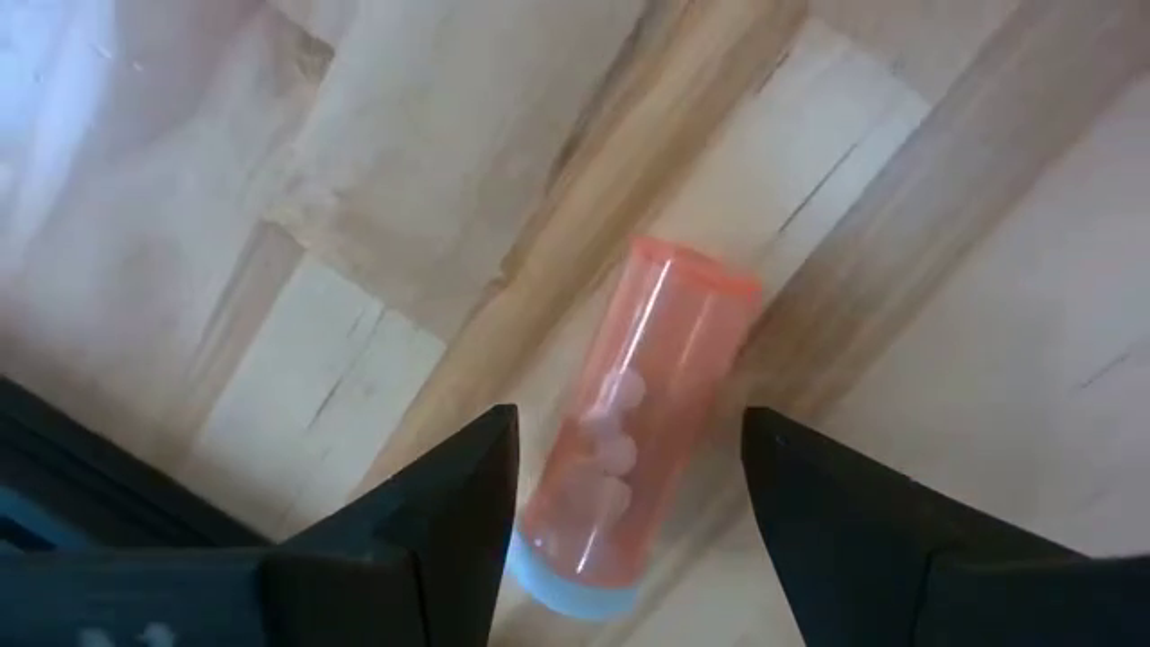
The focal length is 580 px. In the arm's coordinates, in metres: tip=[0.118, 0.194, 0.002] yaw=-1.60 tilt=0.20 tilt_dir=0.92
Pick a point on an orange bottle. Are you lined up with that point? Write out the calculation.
Orange bottle: pixel (640, 423)
Spot straight below the gripper: (633, 428)
Gap right in the image: about 0.001 m
Gap up in the image: about 0.003 m
Image right, in the arm's axes = (cos(yaw), sin(yaw)) = (cos(-1.60), sin(-1.60)) = (-0.029, -1.000)
Image up, in the arm's axes = (-sin(yaw), cos(yaw)) = (1.000, -0.029)
Move = gap right * image right + gap up * image up = 0.001 * (-0.029, -1.000) + 0.003 * (1.000, -0.029) = (0.003, -0.001) m
Target = tip + move = (0.118, 0.194) + (0.003, -0.001) = (0.121, 0.193) m
Distance to move = sqrt(0.003^2 + (-0.001)^2) = 0.003 m
Lined up (within 0.02 m)? 0.003 < 0.02, so yes
